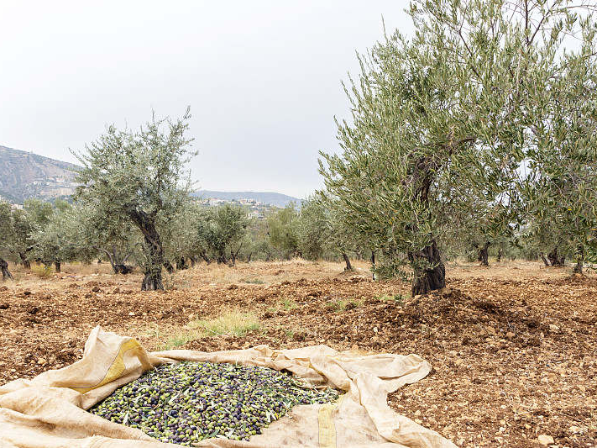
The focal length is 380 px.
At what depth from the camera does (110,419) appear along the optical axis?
403 cm

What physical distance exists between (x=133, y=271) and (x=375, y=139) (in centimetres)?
2277

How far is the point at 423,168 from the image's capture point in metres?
8.11

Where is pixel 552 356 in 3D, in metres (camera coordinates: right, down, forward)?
(4.06, 2.12, 6.17)

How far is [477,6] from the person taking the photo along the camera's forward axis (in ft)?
24.0

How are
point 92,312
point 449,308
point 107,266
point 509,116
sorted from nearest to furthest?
point 509,116, point 449,308, point 92,312, point 107,266

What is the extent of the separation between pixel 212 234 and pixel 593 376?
2674cm

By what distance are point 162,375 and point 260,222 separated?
4162 centimetres

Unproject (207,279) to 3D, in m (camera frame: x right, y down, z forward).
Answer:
(-4.79, 2.93, 19.99)

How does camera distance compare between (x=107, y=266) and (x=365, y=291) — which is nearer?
(x=365, y=291)

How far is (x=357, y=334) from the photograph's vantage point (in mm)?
7758

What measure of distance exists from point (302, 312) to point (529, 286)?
8033 millimetres

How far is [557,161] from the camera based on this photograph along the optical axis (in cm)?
607

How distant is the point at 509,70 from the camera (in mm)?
6677

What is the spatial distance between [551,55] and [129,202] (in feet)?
41.8

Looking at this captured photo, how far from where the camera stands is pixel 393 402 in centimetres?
505

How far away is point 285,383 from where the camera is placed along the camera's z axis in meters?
5.13

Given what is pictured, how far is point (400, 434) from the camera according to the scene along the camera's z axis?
3823 mm

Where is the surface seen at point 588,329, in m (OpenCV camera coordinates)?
(5.50, 2.00, 7.35)

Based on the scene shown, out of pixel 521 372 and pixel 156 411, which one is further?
pixel 521 372

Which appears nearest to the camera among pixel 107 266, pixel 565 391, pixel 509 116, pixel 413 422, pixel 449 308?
pixel 413 422

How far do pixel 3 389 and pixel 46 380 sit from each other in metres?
0.43

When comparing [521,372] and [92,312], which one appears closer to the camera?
[521,372]
